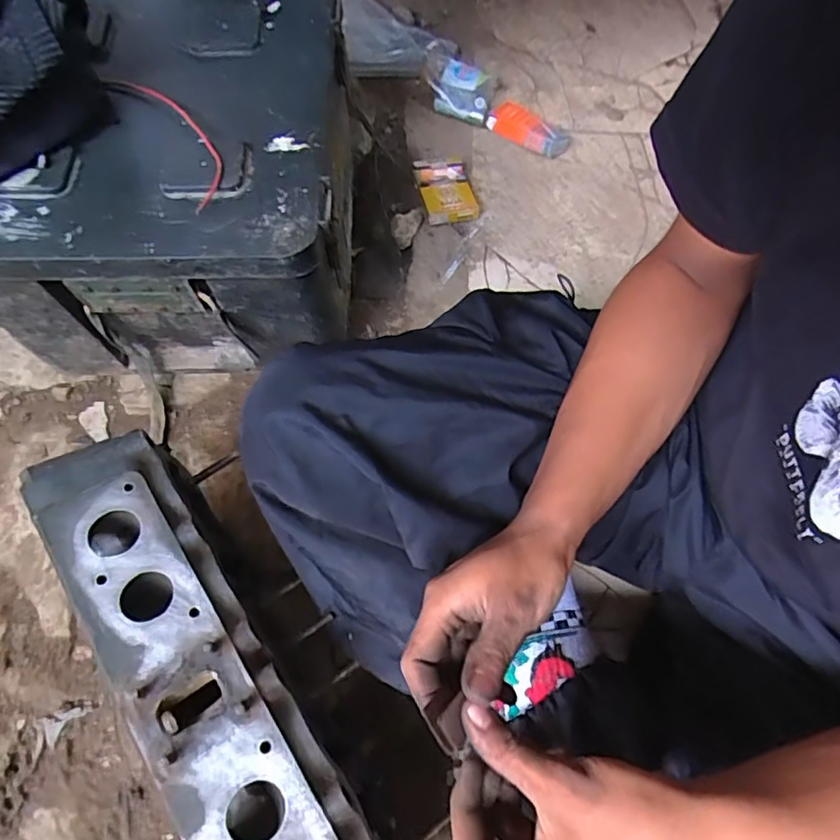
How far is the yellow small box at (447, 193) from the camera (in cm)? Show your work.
Edge pixels: (414, 162), (478, 218)
True size ≈ 11.6 cm
Size in the image = √((478 - 414)² + (218 - 162)²) = 85 px
Focal length ≈ 560 px
Depth = focal length × true size / size in the image = 560 × 11.6 / 85 = 76.4 cm
